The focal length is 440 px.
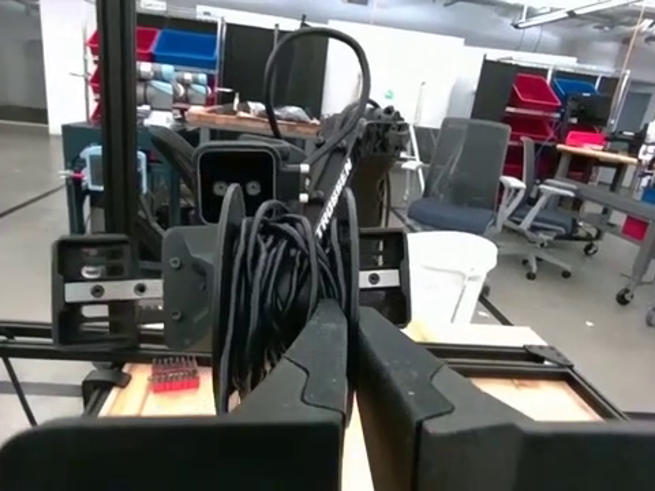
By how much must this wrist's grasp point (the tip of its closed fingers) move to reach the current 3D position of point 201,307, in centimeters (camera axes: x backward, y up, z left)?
(-6.6, -0.6, 5.7)

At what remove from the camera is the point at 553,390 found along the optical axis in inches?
28.63

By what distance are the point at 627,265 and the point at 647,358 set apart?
182.8 cm

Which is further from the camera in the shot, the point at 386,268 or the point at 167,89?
the point at 167,89

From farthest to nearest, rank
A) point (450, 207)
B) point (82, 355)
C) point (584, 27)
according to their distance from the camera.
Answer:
point (584, 27), point (450, 207), point (82, 355)

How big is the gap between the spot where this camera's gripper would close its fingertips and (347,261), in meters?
0.017

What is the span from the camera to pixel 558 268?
3.743m

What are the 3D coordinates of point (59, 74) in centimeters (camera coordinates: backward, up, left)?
(-503.3, 202.5, 317.4)

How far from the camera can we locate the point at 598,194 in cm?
346.2

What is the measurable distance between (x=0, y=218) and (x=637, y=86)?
242.75 inches

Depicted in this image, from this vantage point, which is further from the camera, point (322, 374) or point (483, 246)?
point (483, 246)

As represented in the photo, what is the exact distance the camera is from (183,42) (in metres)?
3.745

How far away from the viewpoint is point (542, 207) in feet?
11.694

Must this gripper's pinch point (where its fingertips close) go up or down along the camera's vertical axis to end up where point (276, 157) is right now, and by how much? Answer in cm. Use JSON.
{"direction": "up", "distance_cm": 6.6}

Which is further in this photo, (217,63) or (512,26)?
(512,26)

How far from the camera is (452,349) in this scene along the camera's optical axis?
0.776m

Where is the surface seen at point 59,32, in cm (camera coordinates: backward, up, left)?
(-480.4, 241.2, 303.1)

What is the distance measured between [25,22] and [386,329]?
678.2 centimetres

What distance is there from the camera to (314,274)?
0.115 metres

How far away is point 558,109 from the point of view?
4.379 meters

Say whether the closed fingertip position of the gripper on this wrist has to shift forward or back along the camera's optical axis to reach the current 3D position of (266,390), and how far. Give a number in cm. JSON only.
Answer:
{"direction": "back", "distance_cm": 4.6}

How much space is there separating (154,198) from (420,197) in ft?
6.020

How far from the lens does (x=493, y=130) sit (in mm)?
2952

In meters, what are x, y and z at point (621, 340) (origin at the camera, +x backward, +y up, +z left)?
(-2.669, -0.564, -1.742)

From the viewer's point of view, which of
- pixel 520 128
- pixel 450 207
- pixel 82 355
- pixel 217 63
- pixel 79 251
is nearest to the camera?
pixel 79 251

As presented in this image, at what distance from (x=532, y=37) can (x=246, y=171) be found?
6217 mm

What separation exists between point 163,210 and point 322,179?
2.328m
